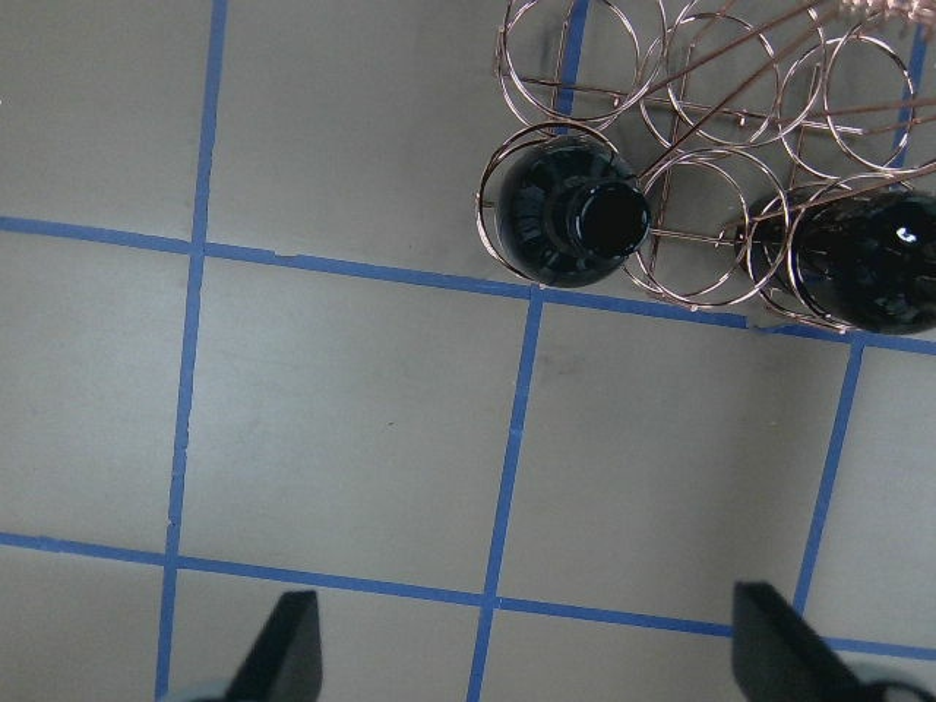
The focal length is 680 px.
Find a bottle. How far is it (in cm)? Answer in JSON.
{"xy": [574, 211], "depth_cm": 23.3}
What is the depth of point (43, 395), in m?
0.497
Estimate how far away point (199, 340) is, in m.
0.491
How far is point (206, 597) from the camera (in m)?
0.521
